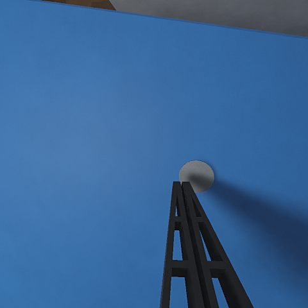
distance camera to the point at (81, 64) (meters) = 0.126
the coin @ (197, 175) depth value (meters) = 0.123
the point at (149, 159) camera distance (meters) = 0.130
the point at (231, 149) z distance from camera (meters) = 0.117
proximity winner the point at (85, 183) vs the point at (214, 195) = point at (214, 195)
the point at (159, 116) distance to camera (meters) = 0.122
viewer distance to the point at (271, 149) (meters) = 0.113
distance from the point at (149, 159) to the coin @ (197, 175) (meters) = 0.035
